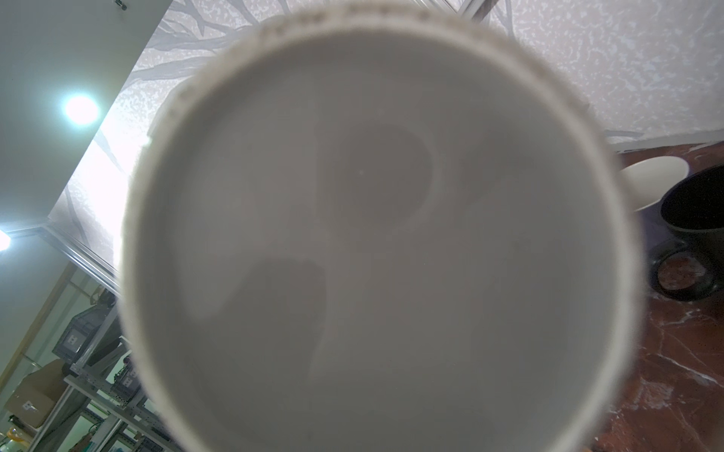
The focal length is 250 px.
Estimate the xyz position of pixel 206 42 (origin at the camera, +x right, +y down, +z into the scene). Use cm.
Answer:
(-35.0, -41.6, 61.0)

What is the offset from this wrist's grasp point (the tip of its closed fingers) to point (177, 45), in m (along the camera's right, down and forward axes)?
(-0.418, -0.462, 0.517)

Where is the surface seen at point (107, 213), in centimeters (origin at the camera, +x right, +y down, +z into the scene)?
(-66.3, -3.7, 69.0)

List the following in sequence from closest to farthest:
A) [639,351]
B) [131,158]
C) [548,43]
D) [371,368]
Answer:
[371,368] → [639,351] → [548,43] → [131,158]

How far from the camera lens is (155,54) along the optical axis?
61.5 centimetres

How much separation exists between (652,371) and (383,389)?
1.282ft

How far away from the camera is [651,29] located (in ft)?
1.160

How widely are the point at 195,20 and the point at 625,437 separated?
3.204 feet

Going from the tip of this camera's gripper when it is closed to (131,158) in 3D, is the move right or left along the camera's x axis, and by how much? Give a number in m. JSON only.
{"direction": "left", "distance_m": 0.572}

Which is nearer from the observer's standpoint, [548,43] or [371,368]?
[371,368]

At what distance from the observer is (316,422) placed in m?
0.044

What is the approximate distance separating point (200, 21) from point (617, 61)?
0.836 meters

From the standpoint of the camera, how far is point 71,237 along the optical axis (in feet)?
2.307

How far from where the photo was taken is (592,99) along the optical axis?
0.492 meters

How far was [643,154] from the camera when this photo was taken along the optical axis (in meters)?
0.439

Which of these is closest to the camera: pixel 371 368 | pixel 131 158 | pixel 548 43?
pixel 371 368

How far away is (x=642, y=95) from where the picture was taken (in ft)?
1.390

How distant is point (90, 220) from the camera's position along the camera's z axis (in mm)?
694

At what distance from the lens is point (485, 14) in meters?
0.515

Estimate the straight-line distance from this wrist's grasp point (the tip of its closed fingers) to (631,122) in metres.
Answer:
0.682

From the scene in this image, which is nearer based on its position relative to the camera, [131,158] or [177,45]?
[177,45]

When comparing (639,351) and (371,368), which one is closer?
(371,368)

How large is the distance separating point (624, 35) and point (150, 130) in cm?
95.1

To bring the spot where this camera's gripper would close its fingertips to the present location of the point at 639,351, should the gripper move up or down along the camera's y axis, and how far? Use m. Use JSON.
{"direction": "down", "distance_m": 0.076}

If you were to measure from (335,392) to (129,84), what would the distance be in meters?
0.876

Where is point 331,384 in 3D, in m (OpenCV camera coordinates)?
(-0.004, 0.026, 0.044)
